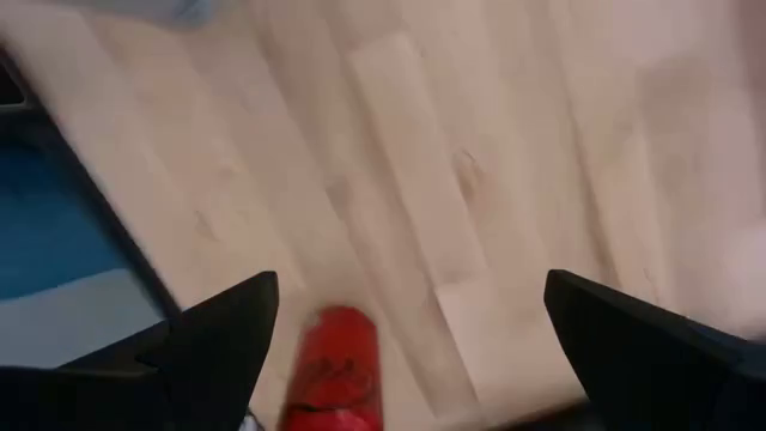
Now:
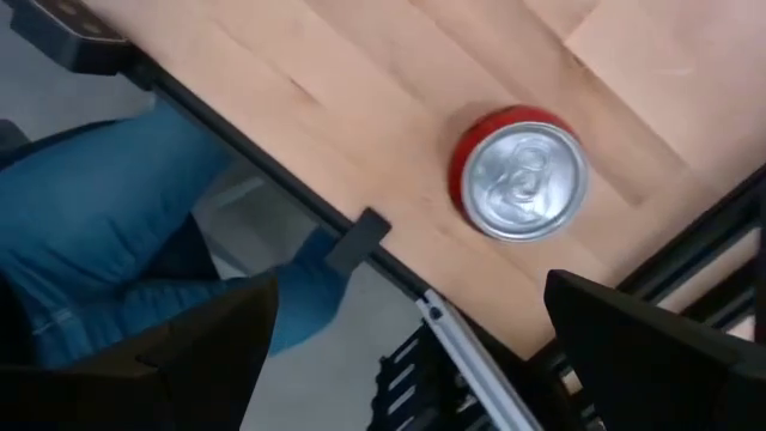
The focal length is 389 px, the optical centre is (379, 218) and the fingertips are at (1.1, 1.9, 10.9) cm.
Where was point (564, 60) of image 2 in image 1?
[430, 301]
